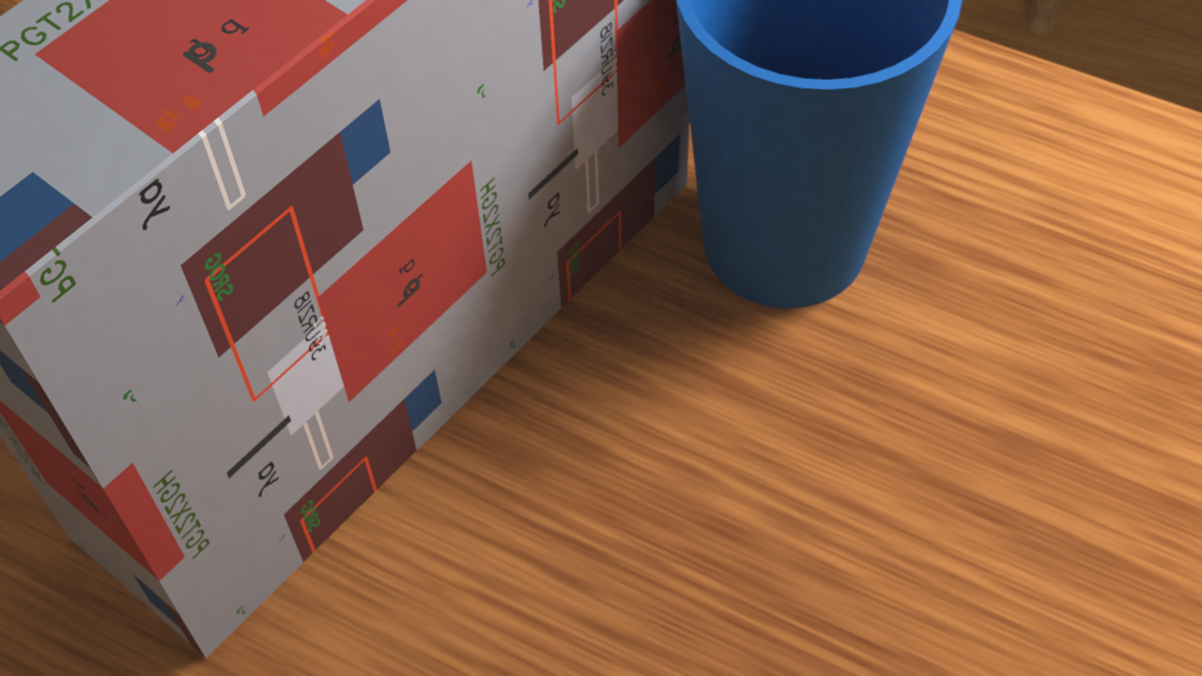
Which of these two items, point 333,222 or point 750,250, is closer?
point 333,222

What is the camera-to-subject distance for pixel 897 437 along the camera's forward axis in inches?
16.88

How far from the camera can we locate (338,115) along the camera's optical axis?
1.035ft

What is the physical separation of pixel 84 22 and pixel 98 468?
8.9 cm

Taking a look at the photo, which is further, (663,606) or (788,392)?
(788,392)

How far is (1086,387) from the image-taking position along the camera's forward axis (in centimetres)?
43.7

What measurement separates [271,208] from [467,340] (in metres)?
0.11

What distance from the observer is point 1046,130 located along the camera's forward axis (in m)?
0.49

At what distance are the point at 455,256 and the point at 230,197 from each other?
9.2cm

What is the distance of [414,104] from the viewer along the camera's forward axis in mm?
335

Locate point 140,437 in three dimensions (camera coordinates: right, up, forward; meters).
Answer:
(-0.095, -0.020, 0.321)

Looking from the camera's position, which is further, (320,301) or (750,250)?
(750,250)

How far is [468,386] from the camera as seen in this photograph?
1.420ft

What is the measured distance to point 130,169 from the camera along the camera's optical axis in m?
0.28

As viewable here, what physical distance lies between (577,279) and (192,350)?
15.4 cm

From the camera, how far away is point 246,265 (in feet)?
1.04

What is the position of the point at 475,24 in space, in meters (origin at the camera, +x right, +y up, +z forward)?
(-0.027, 0.068, 0.338)
